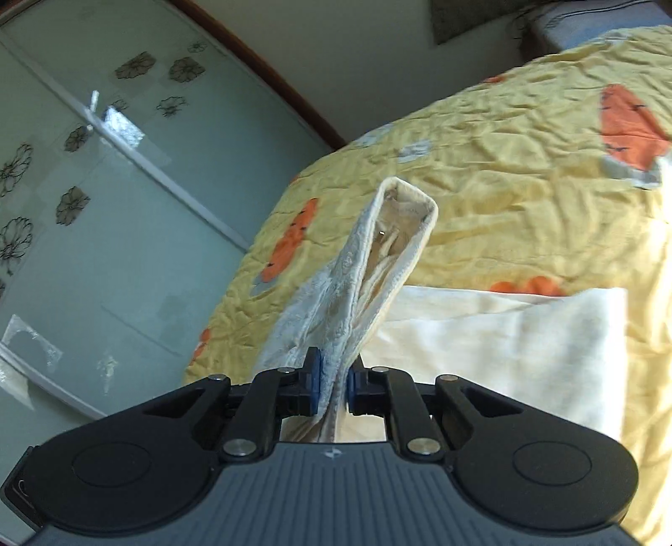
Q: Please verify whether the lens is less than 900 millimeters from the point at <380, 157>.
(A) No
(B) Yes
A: B
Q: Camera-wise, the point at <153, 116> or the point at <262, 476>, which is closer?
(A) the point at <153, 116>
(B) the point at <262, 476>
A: B
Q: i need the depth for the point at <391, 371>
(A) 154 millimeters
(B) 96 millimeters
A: B
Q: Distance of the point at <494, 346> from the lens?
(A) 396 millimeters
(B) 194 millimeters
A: B
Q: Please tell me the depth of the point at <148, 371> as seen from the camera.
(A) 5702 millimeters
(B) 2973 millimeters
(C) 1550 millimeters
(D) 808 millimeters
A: D
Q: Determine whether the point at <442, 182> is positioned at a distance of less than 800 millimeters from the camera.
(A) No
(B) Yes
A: B
